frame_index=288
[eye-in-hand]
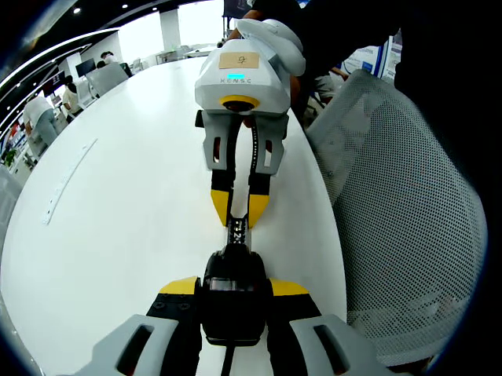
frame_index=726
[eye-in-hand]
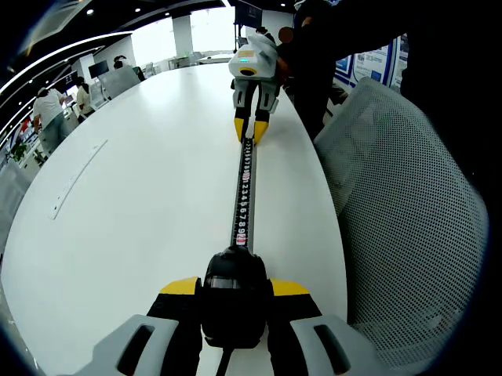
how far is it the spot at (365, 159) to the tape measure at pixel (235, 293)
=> 26.4 cm.
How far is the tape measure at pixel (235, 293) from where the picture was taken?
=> 8.5 cm.
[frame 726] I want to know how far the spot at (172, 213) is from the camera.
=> 22.3 cm.
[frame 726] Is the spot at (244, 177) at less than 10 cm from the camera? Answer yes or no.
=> No.
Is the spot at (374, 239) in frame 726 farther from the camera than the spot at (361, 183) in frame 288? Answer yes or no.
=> No.
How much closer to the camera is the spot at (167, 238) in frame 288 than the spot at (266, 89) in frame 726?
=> 6.8 cm.
